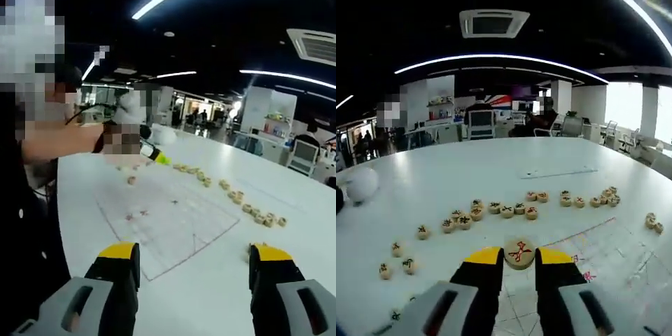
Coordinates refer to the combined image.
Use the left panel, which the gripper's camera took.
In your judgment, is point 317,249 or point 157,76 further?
point 157,76

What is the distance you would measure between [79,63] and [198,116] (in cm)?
458.3

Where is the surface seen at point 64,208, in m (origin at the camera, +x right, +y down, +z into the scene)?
(-0.232, 0.086, 0.293)

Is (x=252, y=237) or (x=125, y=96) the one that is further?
(x=125, y=96)

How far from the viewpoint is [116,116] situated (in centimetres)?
32.2

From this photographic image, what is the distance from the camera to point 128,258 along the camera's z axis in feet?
0.28

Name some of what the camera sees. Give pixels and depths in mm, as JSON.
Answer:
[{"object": "board sheet", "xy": [166, 219], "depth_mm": 317}]

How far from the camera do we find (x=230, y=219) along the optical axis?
1.081 feet

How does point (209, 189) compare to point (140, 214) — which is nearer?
point (140, 214)

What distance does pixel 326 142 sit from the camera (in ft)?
10.69

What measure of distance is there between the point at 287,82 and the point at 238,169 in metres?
4.79

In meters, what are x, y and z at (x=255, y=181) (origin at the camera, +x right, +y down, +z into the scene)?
(0.342, 0.053, 0.567)

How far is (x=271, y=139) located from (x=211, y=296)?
4.07 metres

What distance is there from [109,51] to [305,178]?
5.14 meters

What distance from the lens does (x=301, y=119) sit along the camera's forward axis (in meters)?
3.76

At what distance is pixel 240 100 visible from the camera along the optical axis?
455.6 centimetres

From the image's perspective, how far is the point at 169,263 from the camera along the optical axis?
8.40 inches

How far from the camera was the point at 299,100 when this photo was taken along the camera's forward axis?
3596 millimetres
